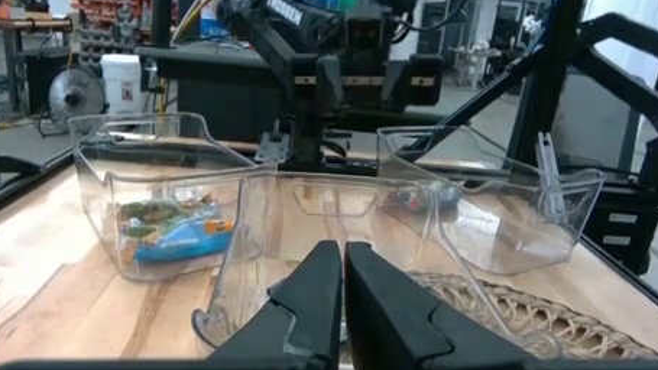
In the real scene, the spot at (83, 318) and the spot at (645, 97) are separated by 87 cm, point to point.
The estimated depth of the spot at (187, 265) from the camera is 45 cm.
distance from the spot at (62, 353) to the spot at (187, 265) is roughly 14 cm
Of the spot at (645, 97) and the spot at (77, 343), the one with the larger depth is the spot at (645, 97).
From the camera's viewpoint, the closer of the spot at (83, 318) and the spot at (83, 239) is the spot at (83, 318).
